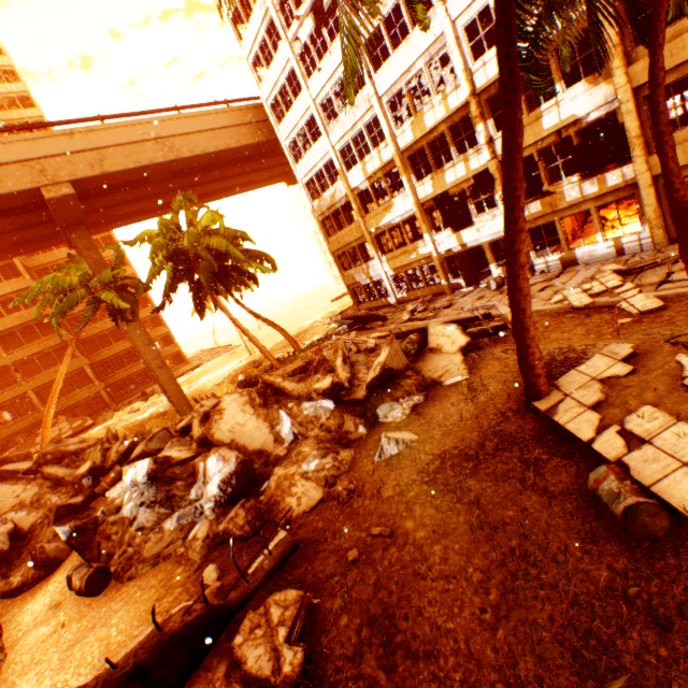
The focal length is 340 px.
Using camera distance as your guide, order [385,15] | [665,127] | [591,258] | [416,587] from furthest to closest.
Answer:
[385,15]
[591,258]
[665,127]
[416,587]

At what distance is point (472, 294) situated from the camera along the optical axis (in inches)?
754

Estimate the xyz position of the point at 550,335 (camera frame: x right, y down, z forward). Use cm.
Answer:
(622, -24, 1034)

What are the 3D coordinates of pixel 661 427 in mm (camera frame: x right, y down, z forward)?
(4639, 1217, 5023)

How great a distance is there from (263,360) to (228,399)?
2249cm

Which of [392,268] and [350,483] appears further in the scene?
[392,268]

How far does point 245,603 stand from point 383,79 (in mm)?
22390

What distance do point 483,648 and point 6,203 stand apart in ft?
101

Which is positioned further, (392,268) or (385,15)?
(392,268)

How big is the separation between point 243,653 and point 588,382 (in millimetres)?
7061

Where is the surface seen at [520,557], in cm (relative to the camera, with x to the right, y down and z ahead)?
(239, 289, 465)

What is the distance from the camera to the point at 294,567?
18.9ft

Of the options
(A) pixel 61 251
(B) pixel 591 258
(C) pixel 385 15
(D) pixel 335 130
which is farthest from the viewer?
(A) pixel 61 251

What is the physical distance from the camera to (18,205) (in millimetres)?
22047

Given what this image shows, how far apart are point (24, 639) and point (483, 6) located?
23.9 meters

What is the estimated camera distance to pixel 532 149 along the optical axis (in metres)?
14.8

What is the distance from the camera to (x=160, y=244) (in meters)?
19.6

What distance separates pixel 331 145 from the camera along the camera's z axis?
2306cm

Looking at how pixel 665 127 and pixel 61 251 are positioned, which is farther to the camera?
pixel 61 251

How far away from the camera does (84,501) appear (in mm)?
10484

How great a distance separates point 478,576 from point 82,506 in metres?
11.4

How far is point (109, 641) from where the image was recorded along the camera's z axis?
18.1ft

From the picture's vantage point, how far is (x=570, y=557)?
4.43 m
